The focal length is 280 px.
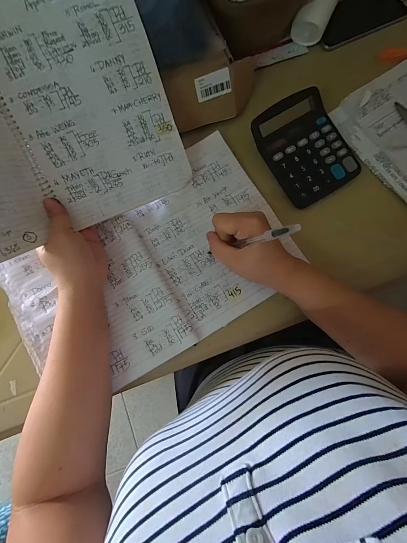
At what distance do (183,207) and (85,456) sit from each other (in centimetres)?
31.7

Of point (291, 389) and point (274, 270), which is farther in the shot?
point (274, 270)

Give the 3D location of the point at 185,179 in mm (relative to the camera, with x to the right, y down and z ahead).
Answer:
(-25, -131, 391)

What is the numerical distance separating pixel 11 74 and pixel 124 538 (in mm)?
451

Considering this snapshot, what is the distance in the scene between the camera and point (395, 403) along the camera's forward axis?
0.194m

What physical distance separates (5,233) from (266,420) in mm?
304

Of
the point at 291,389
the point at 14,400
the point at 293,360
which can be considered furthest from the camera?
the point at 14,400

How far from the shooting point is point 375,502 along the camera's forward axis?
5.82 inches

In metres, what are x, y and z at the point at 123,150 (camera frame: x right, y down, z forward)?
(-0.105, -0.158, 0.359)

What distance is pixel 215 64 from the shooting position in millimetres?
368

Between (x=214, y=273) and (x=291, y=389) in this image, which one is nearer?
(x=291, y=389)

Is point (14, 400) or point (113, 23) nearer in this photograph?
point (113, 23)

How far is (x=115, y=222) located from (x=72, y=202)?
0.057m

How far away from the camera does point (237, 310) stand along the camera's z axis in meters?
0.368

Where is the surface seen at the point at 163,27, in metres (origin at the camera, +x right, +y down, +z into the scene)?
(-0.047, -0.290, 0.327)

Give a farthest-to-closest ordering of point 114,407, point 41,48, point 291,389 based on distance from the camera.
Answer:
point 114,407 > point 41,48 > point 291,389

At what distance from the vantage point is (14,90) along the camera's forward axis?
30.8 centimetres

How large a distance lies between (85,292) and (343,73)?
515 millimetres

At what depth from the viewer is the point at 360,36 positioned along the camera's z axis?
44.9 cm

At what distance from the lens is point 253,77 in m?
0.435

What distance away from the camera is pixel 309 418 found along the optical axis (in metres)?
0.200

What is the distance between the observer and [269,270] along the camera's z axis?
0.321 meters

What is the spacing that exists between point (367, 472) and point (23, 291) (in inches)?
15.68
